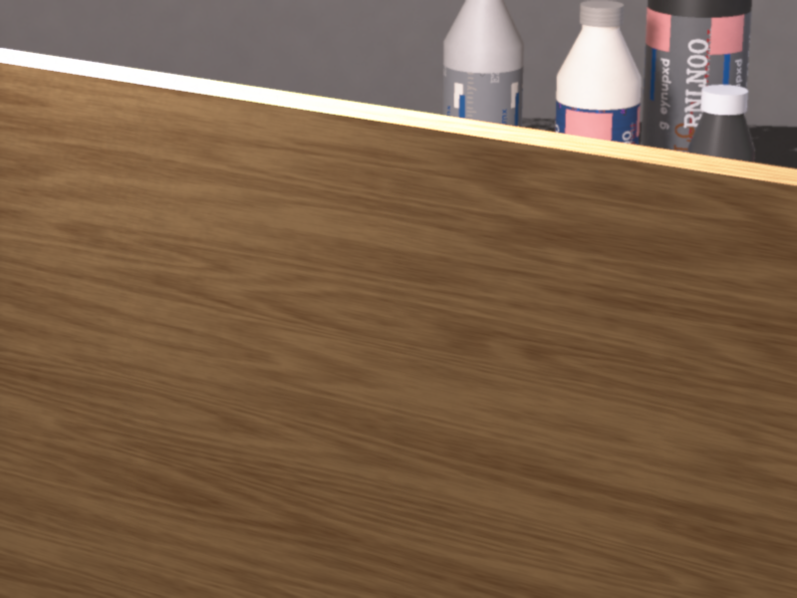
<question>Depth to point <142, 194>, please. Use centimetres. Tell me briefly.</question>
<answer>I'd estimate 89.7 centimetres.</answer>
<question>How far into the scene is point <10, 303>, counting from the camera, in centimetres? Tell me briefly.</question>
<answer>Looks like 95.3 centimetres.</answer>
<question>What depth would a depth sensor at the camera report for point <572, 131>, in centimetres? Tell me briefly.</question>
<answer>Around 150.2 centimetres.</answer>
<question>Is point <546, 104> less than 330 centimetres from the camera?</question>
<answer>No.</answer>
<question>I'm trying to figure out if point <584, 112> or point <21, 482> is closer to the camera. Which? Tell me briefly.</question>
<answer>Point <21, 482> is nearer the lens.</answer>
<question>Find out if point <365, 381> is farther than 60 centimetres from the camera</question>
<answer>Yes.</answer>
